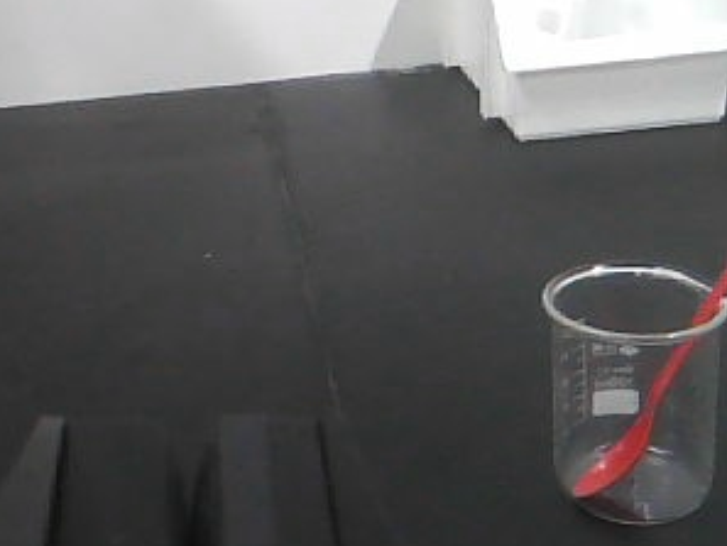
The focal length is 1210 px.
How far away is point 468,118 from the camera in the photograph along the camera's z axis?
0.83m

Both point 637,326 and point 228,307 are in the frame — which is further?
point 228,307

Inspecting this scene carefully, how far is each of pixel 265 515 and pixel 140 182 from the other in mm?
673

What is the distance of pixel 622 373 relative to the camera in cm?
40.1

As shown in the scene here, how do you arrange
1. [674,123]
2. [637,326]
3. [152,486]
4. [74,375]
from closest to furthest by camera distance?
[152,486] → [637,326] → [74,375] → [674,123]

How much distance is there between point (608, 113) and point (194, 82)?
1.093 feet

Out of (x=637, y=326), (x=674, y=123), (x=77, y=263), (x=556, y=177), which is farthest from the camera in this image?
(x=674, y=123)

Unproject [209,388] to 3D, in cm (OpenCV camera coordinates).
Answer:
(-6.5, 4.9, 51.4)

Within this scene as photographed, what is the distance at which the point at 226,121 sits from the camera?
2.828ft

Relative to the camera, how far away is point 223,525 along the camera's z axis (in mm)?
95

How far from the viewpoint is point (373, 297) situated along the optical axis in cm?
59.1

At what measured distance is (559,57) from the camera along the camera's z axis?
0.74 m

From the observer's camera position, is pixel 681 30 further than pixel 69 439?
Yes

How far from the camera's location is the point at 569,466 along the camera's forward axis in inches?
17.02

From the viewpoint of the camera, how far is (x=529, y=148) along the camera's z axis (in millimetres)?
772

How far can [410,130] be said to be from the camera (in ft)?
2.68

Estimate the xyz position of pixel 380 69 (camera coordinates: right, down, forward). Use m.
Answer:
(0.014, -0.160, 0.956)

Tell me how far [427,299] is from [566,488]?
165 millimetres

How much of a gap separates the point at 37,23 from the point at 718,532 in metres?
0.67

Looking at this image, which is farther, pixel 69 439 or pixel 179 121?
pixel 179 121

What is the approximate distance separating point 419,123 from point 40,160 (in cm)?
26.0

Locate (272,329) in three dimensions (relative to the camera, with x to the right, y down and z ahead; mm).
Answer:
(-42, 26, 563)

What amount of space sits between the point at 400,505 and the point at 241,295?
188 mm
